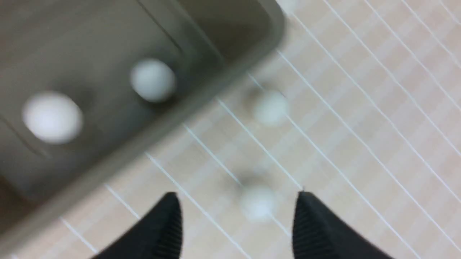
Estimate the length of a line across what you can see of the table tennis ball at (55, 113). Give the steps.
Actual span ≈ 4.2 cm
Endpoints: (34, 134), (71, 99)
Apparent span = √((71 − 34)² + (134 − 99)²) = 51 px
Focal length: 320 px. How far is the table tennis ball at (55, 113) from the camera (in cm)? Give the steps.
Distance = focal length × actual span / apparent span = 320 × 4.2 / 51 = 26.4 cm
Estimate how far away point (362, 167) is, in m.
0.390
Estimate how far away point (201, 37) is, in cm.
36.5
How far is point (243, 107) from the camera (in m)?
0.364
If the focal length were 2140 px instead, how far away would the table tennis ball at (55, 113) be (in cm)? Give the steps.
Distance = focal length × actual span / apparent span = 2140 × 4.2 / 51 = 176.2 cm
